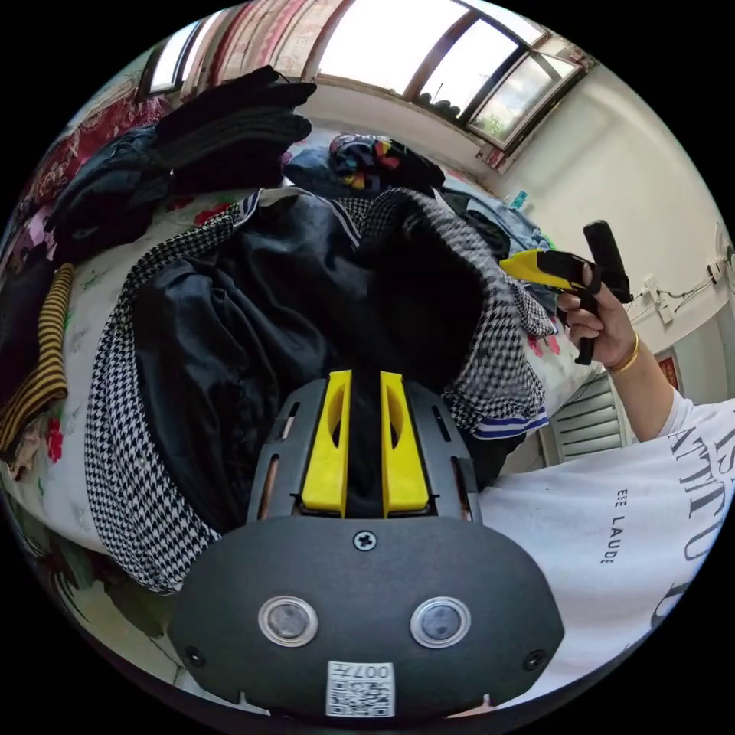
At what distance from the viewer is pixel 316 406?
0.308ft

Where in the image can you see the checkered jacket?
(138, 459)

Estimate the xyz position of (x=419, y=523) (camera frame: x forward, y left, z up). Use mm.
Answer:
(49, -13, -40)

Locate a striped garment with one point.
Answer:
[37,367]

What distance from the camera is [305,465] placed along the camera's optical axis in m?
0.07

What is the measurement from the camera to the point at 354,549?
44 mm

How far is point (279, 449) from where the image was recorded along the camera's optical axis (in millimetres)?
75

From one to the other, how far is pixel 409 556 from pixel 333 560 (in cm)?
1.9

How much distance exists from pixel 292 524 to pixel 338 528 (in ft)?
0.04

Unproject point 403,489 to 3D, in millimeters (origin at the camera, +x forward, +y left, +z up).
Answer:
(65, -11, -38)

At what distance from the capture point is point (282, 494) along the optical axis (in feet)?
0.20

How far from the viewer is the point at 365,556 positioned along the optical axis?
42mm

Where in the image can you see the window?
[429,53]

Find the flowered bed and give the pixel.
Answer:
[84, 283]

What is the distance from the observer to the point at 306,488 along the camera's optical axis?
64mm

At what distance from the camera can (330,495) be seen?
6.3 cm
